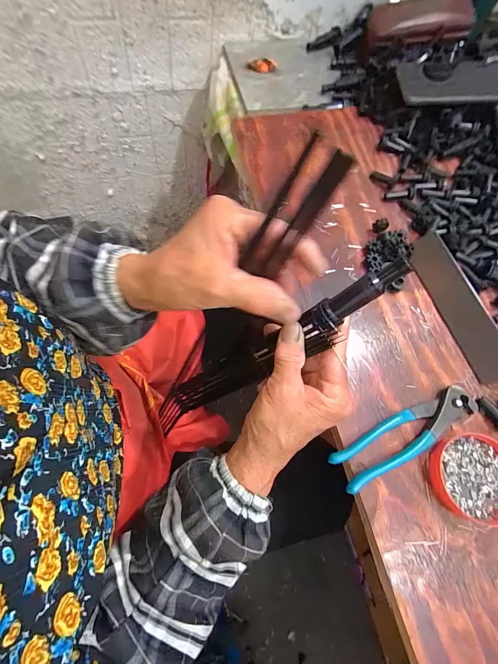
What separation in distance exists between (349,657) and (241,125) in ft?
4.20

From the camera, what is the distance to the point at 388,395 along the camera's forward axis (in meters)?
0.33

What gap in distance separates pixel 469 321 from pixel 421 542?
0.808ft

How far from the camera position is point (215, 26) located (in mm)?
588

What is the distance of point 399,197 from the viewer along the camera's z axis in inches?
17.70

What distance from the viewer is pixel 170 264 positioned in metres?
0.20

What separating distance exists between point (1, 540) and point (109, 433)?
0.442 ft

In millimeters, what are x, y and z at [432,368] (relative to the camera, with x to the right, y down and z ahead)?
(203, 46, 346)

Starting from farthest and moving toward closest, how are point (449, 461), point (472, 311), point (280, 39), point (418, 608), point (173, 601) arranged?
point (280, 39)
point (472, 311)
point (449, 461)
point (418, 608)
point (173, 601)

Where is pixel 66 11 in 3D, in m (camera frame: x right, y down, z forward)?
(-0.304, -0.517, 0.507)

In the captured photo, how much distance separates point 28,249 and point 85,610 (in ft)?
0.90

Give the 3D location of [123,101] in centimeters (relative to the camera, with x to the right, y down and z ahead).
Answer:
(-26.5, -46.9, 63.4)

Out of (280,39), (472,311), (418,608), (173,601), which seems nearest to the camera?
(173,601)

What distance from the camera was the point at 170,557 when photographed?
21.1 cm

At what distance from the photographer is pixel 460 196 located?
45.5 centimetres

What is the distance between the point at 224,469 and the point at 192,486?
1.17 inches

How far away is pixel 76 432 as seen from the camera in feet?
0.69

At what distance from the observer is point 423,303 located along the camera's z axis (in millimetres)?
383

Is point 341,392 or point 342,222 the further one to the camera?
point 342,222

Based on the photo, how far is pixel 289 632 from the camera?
79.1 cm

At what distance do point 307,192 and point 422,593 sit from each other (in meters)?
0.34

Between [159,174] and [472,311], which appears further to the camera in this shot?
[159,174]

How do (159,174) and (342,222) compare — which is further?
(159,174)
